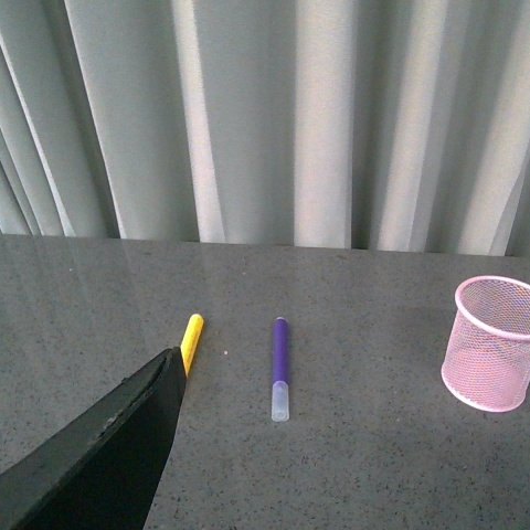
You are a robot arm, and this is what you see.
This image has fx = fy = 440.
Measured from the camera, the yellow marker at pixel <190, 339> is 18 inches away.
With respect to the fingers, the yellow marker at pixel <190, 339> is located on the left.
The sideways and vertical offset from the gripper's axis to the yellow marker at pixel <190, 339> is 6 inches left and 9 inches down.
